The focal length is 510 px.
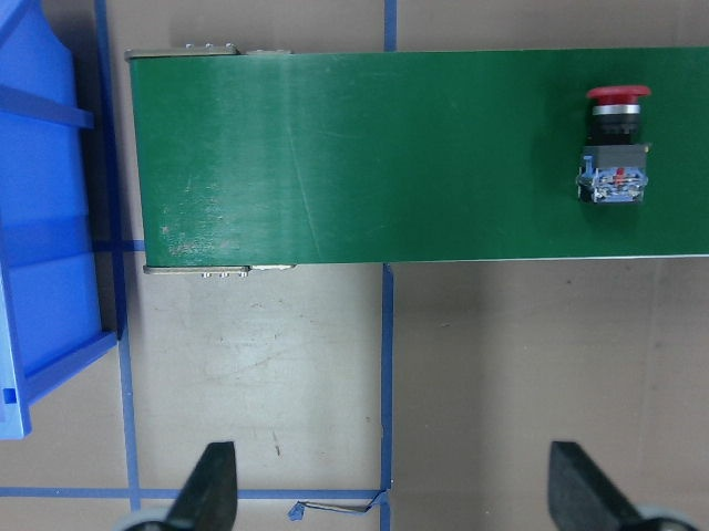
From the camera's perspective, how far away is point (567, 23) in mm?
423

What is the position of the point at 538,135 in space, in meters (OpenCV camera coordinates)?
(0.131, -0.096, 0.372)

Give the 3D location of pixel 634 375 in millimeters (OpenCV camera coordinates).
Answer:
(254, 99, 470)

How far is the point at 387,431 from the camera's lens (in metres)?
0.481

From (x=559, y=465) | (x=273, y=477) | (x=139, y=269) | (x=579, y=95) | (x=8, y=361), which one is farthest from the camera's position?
(x=273, y=477)

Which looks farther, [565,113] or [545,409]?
[545,409]

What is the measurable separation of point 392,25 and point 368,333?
0.264m

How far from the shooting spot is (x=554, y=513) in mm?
142

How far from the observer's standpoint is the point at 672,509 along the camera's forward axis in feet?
1.610

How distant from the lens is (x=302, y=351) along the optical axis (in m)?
0.470

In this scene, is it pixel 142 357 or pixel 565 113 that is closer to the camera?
pixel 565 113

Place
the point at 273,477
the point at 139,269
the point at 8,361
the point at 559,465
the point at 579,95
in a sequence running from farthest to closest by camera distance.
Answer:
the point at 273,477
the point at 139,269
the point at 579,95
the point at 8,361
the point at 559,465

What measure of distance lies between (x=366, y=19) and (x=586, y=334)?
0.335 meters

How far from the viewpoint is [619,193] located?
1.164ft

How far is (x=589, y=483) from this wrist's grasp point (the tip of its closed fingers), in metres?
0.058

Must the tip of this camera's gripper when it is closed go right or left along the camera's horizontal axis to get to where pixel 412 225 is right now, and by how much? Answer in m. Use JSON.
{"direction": "right", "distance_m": 0.028}

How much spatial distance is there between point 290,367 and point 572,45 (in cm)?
36.9

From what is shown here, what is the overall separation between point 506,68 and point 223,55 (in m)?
0.201

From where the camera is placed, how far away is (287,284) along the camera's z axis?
18.11 inches

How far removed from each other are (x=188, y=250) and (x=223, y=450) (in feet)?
0.888

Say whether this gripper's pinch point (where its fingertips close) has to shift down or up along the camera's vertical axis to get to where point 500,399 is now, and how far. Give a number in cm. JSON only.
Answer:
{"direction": "down", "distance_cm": 6.5}

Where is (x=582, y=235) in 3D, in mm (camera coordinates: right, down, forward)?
(167, -24, 381)

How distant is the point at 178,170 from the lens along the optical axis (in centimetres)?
37.6

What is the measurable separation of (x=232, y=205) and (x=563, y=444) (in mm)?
297

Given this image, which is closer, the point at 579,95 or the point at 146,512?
the point at 579,95

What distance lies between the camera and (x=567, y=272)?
456 millimetres

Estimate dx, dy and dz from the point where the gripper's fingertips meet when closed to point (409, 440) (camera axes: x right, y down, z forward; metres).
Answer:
(0.036, 0.105, 0.322)
